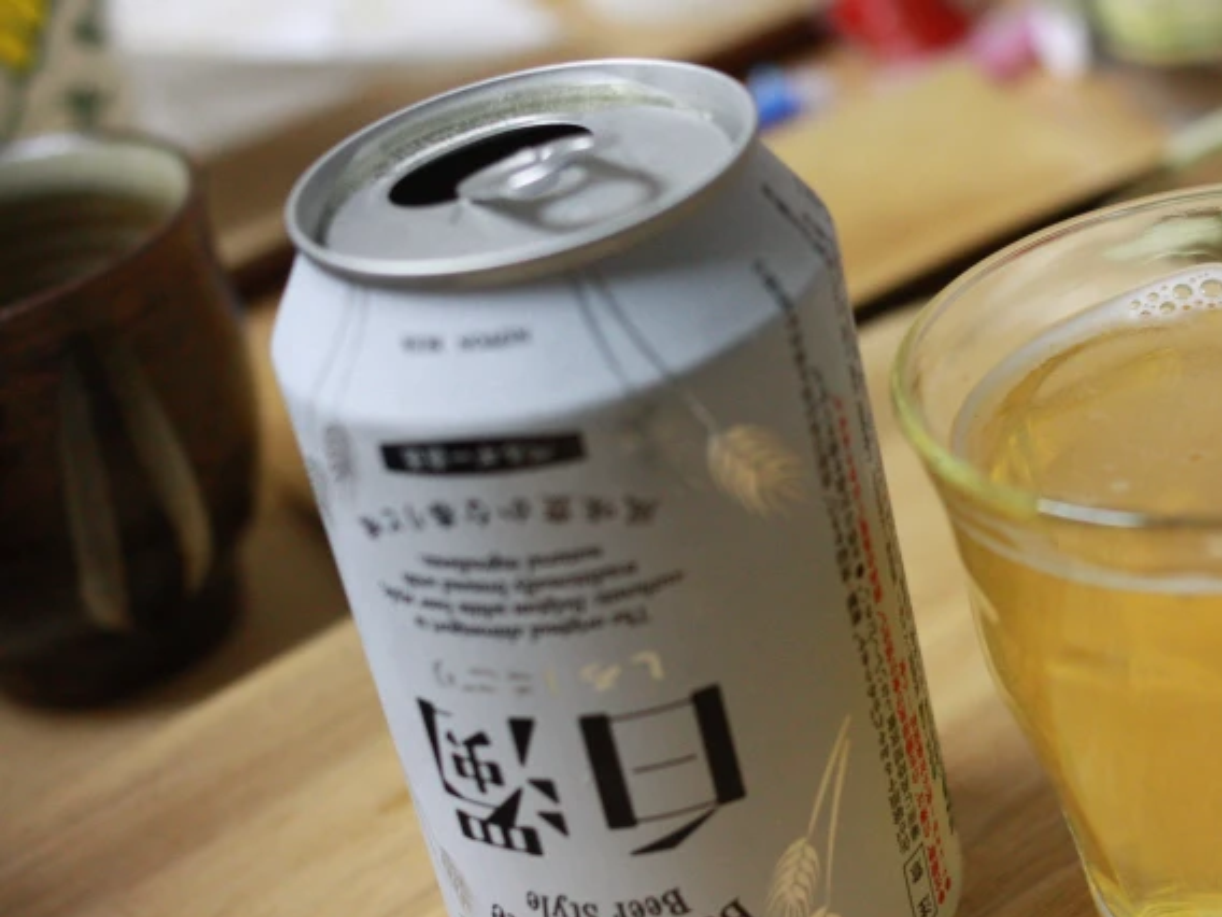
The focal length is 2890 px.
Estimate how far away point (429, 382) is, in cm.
32.5
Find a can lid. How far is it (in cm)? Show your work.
Position in the image: (519, 173)
Opposite edges: (287, 229), (751, 113)
Size in the image = √((751 − 287)² + (229 − 113)²) = 478 px
True size ≈ 5.7 cm
Distance = focal length × true size ÷ size in the image = 2890 × 5.7 ÷ 478 = 34.5 cm
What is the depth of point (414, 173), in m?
0.350
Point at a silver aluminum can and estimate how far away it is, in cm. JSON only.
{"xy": [618, 562], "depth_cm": 33.0}
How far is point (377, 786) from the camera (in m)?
0.447
